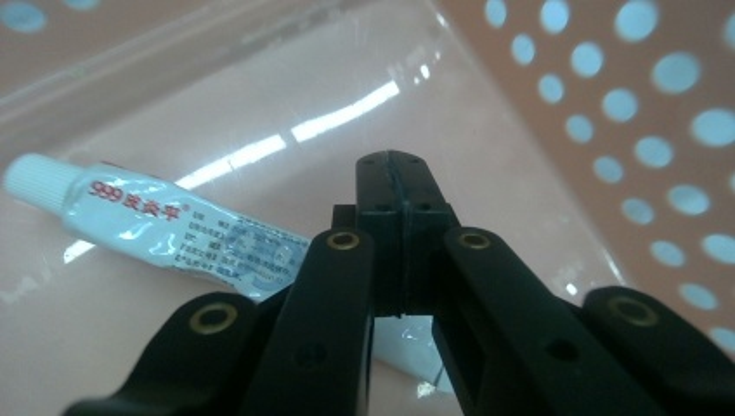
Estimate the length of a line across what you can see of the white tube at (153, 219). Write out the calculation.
Real size ≈ 2.1 cm
Opposite edges: (140, 258), (166, 183)
Size in pixels = √((166 − 140)² + (258 − 183)²) = 79 px
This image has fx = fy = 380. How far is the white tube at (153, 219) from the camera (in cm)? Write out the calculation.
Distance from the camera = focal length × real size ÷ size in pixels = 380 × 2.1 ÷ 79 = 10.1 cm
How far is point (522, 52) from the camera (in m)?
0.118
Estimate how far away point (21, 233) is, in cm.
11.1
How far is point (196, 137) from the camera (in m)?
0.122
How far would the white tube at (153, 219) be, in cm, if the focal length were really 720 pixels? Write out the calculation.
Distance from the camera = focal length × real size ÷ size in pixels = 720 × 2.1 ÷ 79 = 19.1 cm
